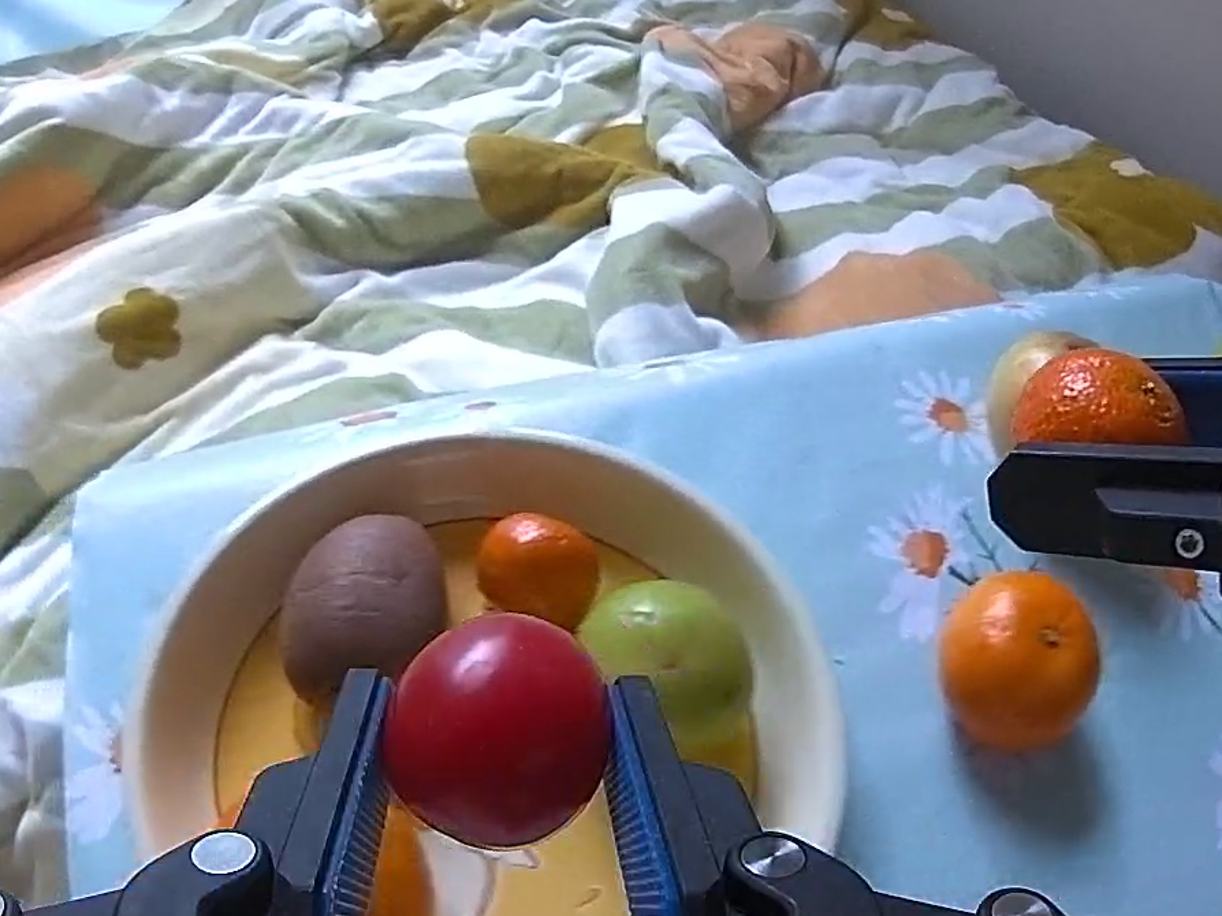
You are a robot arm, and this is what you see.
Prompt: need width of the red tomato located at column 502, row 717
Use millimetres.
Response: ~31 millimetres.

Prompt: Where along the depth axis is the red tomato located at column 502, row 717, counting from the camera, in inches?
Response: ~4.1 inches.

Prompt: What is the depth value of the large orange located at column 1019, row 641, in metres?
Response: ~0.216 metres.

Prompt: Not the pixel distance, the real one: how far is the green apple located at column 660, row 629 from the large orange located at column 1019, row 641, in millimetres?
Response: ~115 millimetres.

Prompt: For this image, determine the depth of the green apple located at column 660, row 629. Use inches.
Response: ~8.3 inches.

